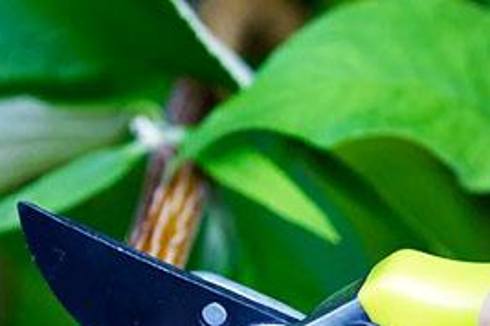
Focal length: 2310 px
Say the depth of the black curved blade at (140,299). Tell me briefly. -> The black curved blade at (140,299) lies at roughly 0.427m from the camera.
